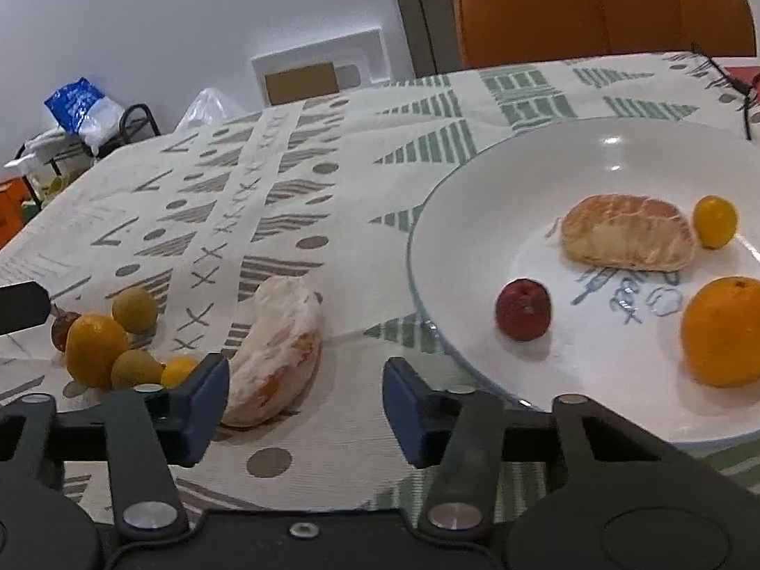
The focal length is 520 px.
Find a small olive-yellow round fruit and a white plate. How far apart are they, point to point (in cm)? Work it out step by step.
Small olive-yellow round fruit: at (133, 308), depth: about 27.7 cm
White plate: at (612, 342), depth: about 17.9 cm
Offset in the image plane: about 21.8 cm
Depth offset = 27.7 - 17.9 = 9.8 cm
Distance = sqrt(offset in the image plane^2 + depth offset^2) = sqrt(21.8^2 + 9.8^2) = 23.9 cm
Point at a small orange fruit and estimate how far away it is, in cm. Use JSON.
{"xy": [94, 342], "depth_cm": 24.2}
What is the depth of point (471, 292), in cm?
20.9
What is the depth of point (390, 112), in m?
0.432
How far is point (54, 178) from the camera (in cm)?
199.0
